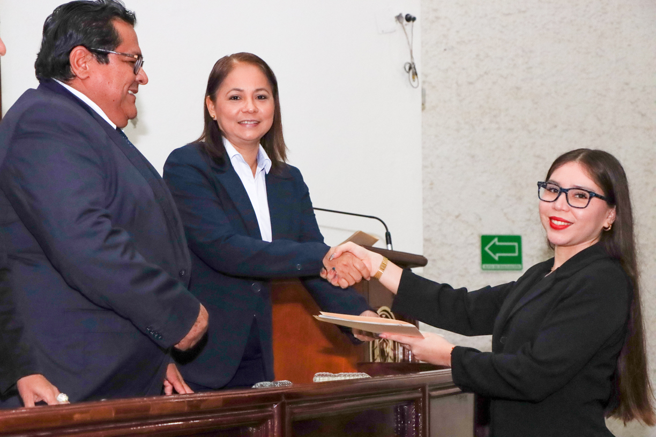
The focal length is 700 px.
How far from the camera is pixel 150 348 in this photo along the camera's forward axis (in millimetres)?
1770

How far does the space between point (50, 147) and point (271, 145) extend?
111cm

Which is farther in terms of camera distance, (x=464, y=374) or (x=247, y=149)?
(x=247, y=149)

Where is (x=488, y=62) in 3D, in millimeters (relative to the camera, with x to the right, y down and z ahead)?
(1198, -1162, 5199)

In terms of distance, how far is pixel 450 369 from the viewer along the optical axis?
6.88 feet

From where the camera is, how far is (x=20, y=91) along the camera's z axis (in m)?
3.43

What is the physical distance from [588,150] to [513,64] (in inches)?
135

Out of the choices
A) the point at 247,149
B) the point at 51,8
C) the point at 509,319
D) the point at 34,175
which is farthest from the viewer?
the point at 51,8

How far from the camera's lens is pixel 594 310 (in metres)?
1.75

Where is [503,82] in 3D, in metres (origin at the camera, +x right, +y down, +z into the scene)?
(1.32, -1.02, 5.22)

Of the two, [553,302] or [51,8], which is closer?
[553,302]

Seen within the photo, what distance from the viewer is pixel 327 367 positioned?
2525mm

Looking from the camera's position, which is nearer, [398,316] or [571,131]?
[398,316]

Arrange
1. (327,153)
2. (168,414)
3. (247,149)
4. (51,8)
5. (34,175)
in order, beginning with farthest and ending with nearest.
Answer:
(327,153)
(51,8)
(247,149)
(34,175)
(168,414)

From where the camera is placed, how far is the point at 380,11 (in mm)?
4824

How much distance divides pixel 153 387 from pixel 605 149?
4424mm

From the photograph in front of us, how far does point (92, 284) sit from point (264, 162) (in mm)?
1082

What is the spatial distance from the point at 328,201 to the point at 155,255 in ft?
9.14

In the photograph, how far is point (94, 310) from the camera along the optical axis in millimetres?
1671

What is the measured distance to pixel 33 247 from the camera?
1681mm

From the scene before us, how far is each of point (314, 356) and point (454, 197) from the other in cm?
283

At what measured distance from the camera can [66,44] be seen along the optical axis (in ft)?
6.23

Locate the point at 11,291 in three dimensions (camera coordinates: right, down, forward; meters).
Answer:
(-0.71, 0.16, 1.57)
